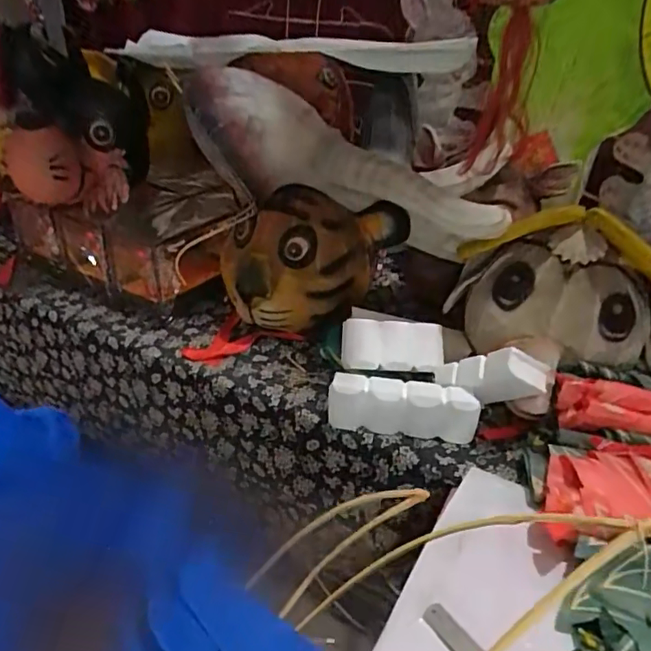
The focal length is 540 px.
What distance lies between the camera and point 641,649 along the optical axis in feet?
2.32

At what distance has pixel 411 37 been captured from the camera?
1.57m

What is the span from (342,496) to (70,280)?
3.355 feet

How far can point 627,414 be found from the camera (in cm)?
96.1

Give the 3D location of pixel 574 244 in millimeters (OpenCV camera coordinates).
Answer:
(483, -158, 1058)

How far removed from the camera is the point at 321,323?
1263mm

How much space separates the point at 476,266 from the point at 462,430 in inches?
14.79

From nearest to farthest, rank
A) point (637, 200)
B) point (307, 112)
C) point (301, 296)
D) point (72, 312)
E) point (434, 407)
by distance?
1. point (434, 407)
2. point (307, 112)
3. point (301, 296)
4. point (72, 312)
5. point (637, 200)

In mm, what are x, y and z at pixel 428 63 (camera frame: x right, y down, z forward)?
(295, -749, 1552)

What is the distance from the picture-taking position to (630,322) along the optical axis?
1.04 m

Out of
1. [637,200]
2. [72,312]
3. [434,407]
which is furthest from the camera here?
[637,200]

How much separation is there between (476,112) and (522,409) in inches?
49.14

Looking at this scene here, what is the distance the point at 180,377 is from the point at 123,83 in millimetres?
989

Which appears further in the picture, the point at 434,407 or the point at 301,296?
the point at 301,296

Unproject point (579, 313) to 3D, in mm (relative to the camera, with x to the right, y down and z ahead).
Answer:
(488, -23, 1046)

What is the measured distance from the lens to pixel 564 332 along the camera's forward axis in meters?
1.07

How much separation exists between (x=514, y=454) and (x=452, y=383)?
0.17m

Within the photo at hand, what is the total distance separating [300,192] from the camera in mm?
1288

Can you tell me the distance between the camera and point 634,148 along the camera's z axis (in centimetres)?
152.5

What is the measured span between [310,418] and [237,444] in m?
0.26

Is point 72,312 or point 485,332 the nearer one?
point 485,332

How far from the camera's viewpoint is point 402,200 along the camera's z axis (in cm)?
115.3
